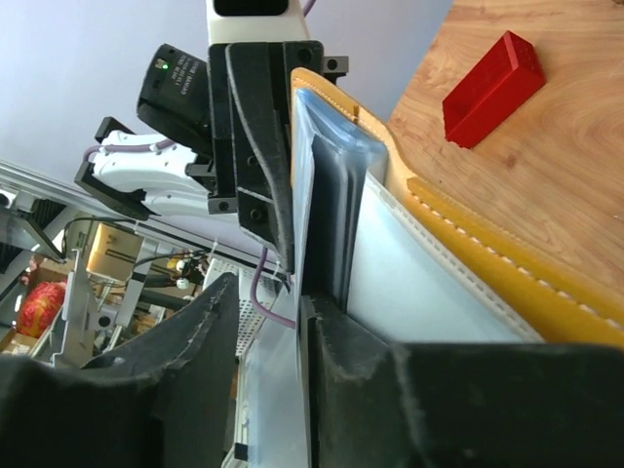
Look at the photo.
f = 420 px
Query: does the gripper need to shift right to line up with the yellow stitched cover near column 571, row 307
(Y/N)
Result: Y
